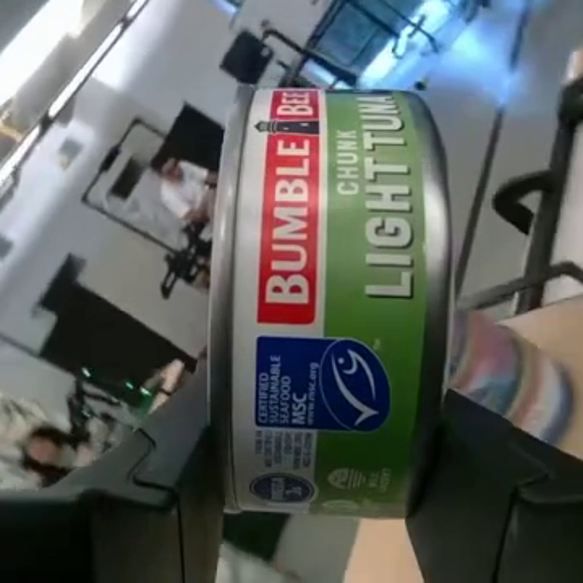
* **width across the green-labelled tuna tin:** 33 mm
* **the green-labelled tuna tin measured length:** 69 mm
